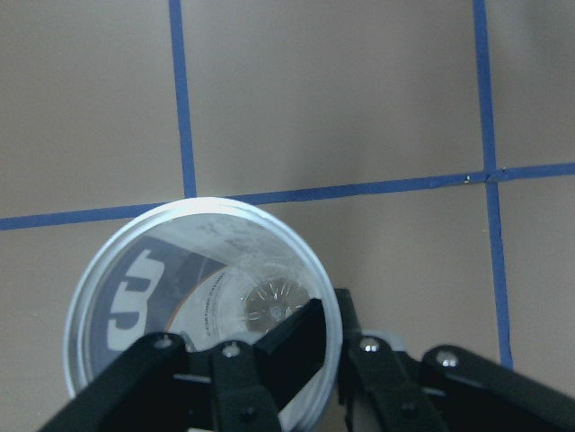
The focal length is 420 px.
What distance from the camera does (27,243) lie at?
34.6 centimetres

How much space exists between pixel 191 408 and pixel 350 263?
248 mm

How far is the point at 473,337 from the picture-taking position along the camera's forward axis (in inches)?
13.34

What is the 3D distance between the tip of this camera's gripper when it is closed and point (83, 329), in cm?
9.6

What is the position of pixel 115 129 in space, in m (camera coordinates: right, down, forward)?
(-0.147, -0.070, 0.344)

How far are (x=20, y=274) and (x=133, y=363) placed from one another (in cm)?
30.3

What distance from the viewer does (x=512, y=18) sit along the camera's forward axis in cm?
33.9

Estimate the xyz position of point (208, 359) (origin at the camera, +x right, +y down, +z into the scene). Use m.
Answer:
(-0.023, 0.039, 0.114)

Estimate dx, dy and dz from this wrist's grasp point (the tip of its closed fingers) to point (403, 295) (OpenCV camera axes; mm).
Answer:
(77, 27, 181)

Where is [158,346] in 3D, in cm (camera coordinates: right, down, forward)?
(-3.7, 3.6, 11.4)

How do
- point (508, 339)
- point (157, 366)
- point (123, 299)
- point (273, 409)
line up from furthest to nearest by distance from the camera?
point (508, 339)
point (123, 299)
point (157, 366)
point (273, 409)

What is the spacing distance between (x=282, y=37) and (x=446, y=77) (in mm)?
137

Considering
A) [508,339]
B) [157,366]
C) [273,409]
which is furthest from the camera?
[508,339]

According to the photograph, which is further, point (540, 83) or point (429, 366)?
point (540, 83)

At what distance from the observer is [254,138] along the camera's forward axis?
0.342 meters

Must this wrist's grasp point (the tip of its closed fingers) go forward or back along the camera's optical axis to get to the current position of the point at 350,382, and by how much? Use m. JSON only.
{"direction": "back", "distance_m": 0.044}

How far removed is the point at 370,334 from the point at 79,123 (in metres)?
0.316

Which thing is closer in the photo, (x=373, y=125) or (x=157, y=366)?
(x=157, y=366)

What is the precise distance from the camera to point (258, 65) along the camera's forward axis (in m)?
0.343

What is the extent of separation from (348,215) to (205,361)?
0.782ft

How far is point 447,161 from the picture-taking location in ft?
1.114

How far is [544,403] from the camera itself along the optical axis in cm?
9.1

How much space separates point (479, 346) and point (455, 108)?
193mm

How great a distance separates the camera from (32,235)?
0.346 m

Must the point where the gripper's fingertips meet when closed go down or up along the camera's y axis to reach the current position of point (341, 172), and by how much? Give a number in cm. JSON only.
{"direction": "up", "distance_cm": 7.3}

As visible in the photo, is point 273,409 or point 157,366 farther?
point 157,366

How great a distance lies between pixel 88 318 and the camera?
0.167m
